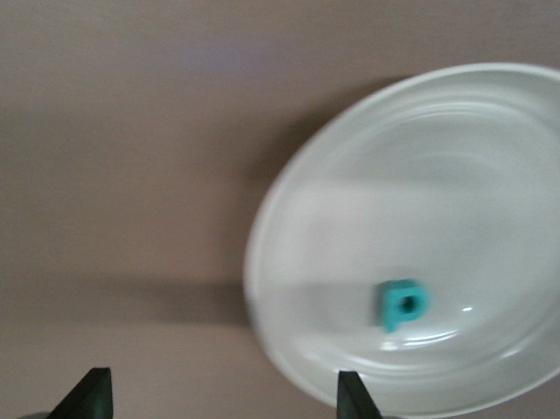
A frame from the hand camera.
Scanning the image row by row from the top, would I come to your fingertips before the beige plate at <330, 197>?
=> no
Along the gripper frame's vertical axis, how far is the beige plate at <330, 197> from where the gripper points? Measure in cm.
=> up 7.7
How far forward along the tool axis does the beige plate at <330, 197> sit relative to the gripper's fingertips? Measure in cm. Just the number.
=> 3.8
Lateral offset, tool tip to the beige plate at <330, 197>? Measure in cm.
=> right 5.0
